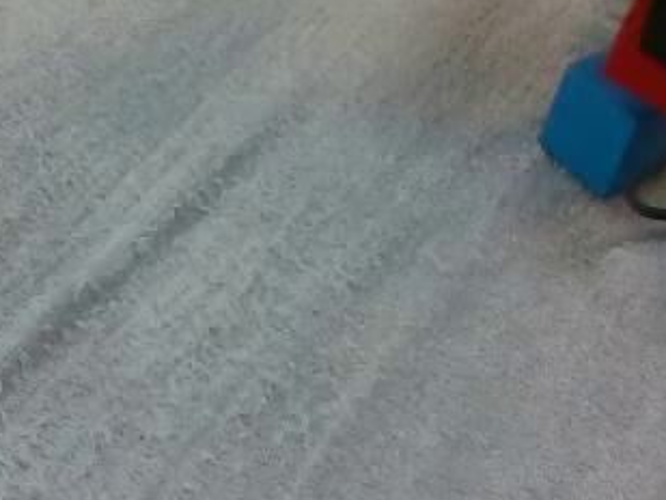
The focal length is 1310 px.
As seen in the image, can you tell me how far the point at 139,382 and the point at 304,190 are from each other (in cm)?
11.7

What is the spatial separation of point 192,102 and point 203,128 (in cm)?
1.6

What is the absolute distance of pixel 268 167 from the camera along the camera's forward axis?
1.707ft

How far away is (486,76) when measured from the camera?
58.4cm

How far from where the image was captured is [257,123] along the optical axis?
53.7 centimetres

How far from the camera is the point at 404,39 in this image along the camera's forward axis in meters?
0.593

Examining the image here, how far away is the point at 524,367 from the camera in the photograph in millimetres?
471

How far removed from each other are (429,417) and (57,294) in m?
0.137

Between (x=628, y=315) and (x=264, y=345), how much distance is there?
0.140 metres

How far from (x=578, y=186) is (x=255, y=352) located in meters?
0.170

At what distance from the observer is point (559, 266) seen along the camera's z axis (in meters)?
0.511

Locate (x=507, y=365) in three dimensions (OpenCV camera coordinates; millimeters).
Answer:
(62, 41, 471)

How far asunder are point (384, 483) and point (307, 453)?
0.089 ft

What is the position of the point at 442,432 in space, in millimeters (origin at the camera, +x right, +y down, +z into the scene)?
(37, 62, 444)

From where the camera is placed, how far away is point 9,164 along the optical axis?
0.498 meters

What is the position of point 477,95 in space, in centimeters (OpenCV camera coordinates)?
(6.1, -6.5, 57.5)

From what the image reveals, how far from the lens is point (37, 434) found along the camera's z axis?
416mm

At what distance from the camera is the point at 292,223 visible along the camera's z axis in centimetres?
50.1
